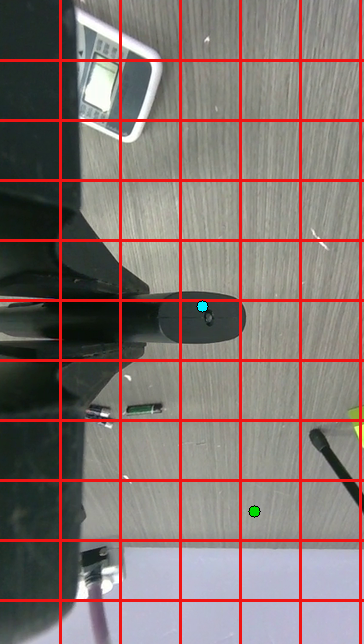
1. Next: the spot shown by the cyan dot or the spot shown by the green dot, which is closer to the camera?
The spot shown by the cyan dot.
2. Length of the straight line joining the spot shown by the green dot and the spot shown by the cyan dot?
62.0 cm.
